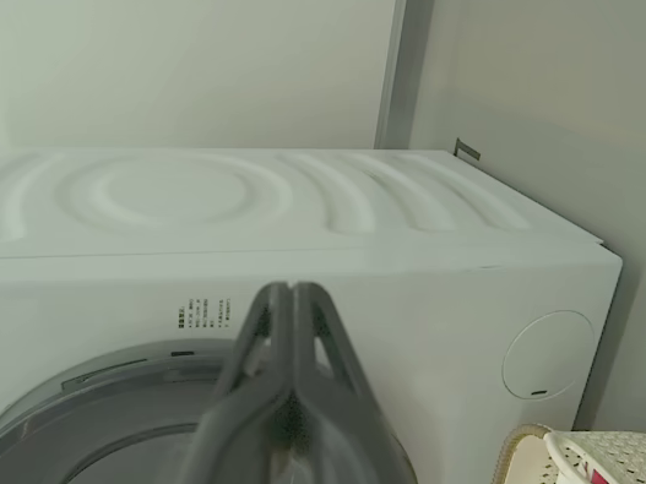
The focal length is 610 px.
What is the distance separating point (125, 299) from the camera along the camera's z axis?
1.248 feet

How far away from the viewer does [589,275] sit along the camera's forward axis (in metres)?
0.464

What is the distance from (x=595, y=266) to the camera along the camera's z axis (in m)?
0.464

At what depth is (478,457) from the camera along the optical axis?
52.1 cm
